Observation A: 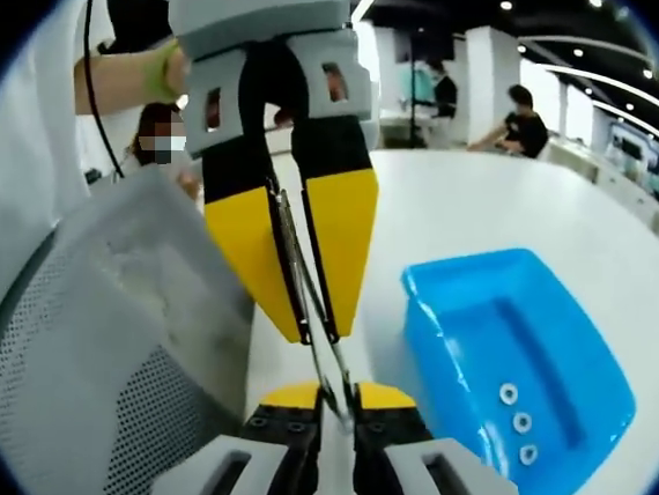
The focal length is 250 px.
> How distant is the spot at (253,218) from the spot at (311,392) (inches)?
The straight-line distance between the spot at (311,392) and the spot at (253,218) is 2.8 inches.
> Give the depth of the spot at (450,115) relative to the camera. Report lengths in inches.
The spot at (450,115) appears at a camera distance of 69.1 inches.
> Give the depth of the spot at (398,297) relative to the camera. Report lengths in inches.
The range from the camera to the spot at (398,297) is 8.0 inches.
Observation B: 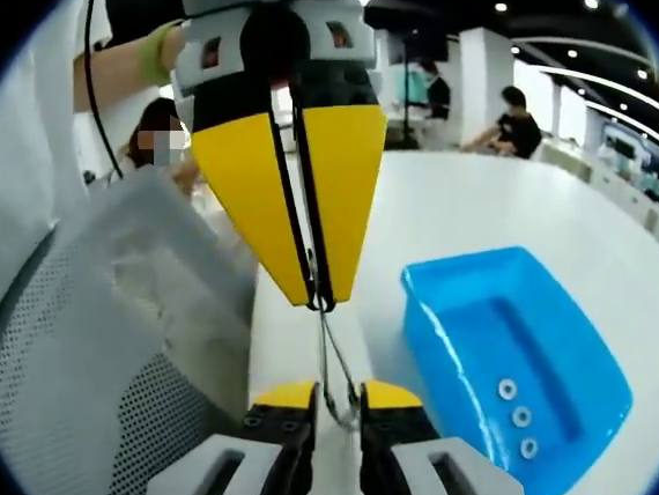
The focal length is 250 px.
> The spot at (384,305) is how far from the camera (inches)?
The spot at (384,305) is at a depth of 7.9 inches.
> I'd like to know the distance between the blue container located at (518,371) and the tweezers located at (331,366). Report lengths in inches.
A string stretched from the blue container located at (518,371) to the tweezers located at (331,366) would measure 5.6 inches.
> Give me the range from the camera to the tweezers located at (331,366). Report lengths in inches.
The tweezers located at (331,366) sit 6.2 inches from the camera.
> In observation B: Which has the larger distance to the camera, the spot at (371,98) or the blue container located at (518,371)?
Of the spot at (371,98) and the blue container located at (518,371), the camera is farther from the blue container located at (518,371).
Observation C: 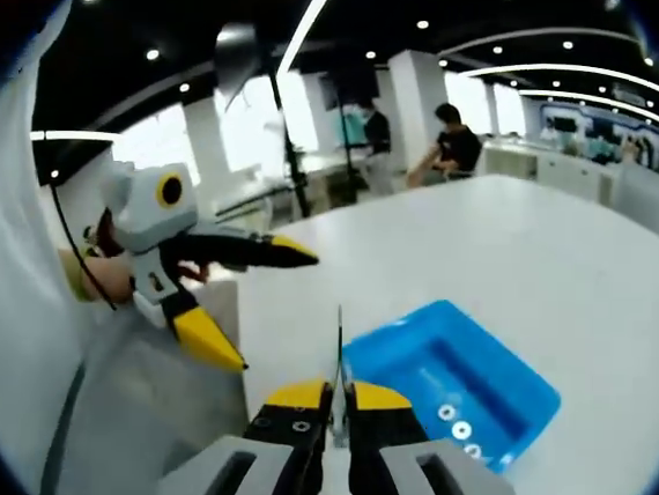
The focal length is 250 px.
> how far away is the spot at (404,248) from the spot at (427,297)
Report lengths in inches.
Measured in 3D, the distance from the spot at (427,297) to the spot at (404,248) is 6.4 inches.
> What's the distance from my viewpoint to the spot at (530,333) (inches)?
From the lens, the spot at (530,333) is about 8.2 inches away.
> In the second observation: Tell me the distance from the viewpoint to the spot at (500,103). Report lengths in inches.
The image puts the spot at (500,103) at a depth of 96.6 inches.
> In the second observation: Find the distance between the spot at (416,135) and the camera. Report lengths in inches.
From the lens, the spot at (416,135) is about 76.1 inches away.
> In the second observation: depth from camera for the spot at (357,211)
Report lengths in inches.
The distance from the camera to the spot at (357,211) is 2.4 inches.
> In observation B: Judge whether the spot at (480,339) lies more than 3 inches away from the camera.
Yes
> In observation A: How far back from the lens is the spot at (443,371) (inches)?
Relative to the camera, the spot at (443,371) sits at a depth of 4.1 inches.
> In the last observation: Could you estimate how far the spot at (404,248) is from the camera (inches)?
Seen from the camera, the spot at (404,248) lies at a depth of 18.5 inches.
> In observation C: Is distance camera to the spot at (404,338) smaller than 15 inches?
Yes
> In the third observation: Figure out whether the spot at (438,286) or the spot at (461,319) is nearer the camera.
Of the two, the spot at (461,319) and the spot at (438,286), the one nearest the camera is the spot at (461,319).
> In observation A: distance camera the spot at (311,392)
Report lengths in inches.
The camera is separated from the spot at (311,392) by 3.5 inches.
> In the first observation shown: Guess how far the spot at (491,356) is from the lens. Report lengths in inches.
The scene depth at the spot at (491,356) is 5.4 inches.
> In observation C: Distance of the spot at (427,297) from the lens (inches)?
Along the camera's viewing axis, the spot at (427,297) is 12.7 inches out.
